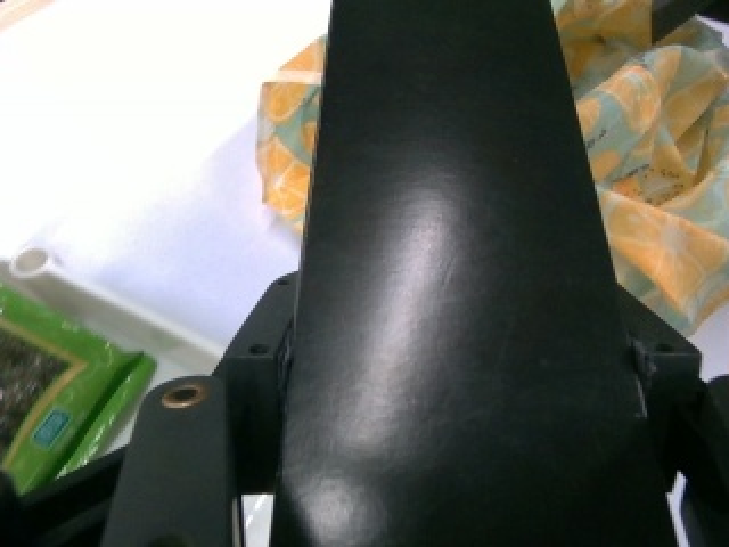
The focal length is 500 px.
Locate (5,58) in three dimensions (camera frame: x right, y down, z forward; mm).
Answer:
(-239, -144, 342)

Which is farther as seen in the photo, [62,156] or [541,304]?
[62,156]

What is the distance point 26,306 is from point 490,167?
19.2cm

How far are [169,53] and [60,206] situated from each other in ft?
0.467

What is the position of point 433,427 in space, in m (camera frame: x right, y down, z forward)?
(0.010, 0.021, 0.068)

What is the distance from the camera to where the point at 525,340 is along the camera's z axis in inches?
2.91

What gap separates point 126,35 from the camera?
0.361 metres

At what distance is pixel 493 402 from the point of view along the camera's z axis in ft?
0.228

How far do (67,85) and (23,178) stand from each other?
0.081m

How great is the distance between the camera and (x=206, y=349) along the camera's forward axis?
19.3cm

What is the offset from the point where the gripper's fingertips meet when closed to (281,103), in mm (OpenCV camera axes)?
(-58, -93, 139)

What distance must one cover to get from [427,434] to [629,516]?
2.8cm

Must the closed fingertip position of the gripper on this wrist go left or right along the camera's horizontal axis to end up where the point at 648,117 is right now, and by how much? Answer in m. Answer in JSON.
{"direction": "right", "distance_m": 0.113}

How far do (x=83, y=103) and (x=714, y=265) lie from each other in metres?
0.357

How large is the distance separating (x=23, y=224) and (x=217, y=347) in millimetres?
154

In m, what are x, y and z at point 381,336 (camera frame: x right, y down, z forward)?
(0.003, 0.010, 0.076)

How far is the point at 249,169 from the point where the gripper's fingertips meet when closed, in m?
0.212

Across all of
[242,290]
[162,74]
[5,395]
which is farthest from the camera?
[162,74]

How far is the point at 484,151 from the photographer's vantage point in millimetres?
92

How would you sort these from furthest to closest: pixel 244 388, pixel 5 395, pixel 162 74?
pixel 162 74
pixel 5 395
pixel 244 388

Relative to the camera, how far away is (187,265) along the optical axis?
10.16 inches

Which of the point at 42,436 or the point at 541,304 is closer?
the point at 541,304

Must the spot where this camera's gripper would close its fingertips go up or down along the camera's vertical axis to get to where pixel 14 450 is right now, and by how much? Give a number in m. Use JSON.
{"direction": "down", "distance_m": 0.056}

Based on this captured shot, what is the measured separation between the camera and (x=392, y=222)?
86 millimetres

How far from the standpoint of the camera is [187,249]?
264 mm

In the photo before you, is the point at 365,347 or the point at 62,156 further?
the point at 62,156

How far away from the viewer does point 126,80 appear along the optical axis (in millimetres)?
335
